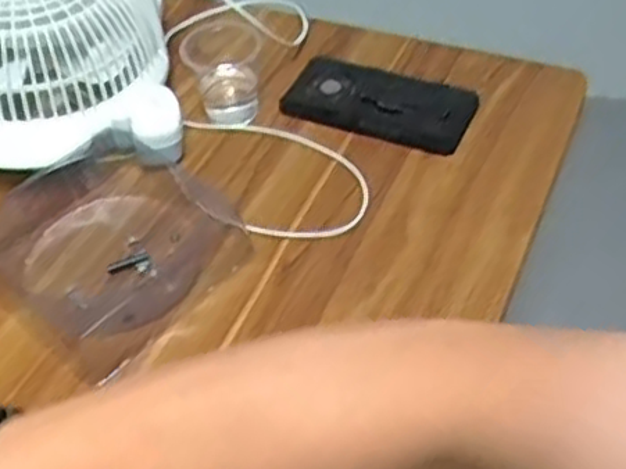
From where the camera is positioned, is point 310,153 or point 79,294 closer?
point 79,294

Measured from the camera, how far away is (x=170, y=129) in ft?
2.477

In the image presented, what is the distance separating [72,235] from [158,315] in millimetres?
129

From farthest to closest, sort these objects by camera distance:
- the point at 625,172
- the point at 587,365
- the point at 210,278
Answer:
1. the point at 625,172
2. the point at 210,278
3. the point at 587,365

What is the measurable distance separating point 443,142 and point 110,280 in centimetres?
30.7

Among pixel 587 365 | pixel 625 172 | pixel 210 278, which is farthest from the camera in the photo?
pixel 625 172

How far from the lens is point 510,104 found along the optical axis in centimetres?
80.1

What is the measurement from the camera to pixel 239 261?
686 millimetres

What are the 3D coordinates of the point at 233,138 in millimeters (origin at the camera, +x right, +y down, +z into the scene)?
(-73, -88, 800)

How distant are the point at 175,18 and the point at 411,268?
0.494 metres

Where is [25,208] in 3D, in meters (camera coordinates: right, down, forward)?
(-0.231, -0.021, 0.701)

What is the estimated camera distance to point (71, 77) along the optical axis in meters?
0.741

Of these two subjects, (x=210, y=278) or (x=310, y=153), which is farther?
(x=310, y=153)

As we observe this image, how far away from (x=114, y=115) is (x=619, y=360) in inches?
21.81

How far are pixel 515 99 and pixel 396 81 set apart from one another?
0.112 meters

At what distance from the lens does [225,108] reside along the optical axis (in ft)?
2.720

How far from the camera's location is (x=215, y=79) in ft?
2.656

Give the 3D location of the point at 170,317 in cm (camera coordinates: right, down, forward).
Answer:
(-10.6, 6.2, 64.9)

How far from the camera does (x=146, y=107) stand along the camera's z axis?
76.0 centimetres

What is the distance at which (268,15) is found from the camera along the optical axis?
36.92 inches

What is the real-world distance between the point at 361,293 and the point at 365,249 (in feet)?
0.156

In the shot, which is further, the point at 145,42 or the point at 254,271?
the point at 145,42

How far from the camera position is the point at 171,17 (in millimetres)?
1012
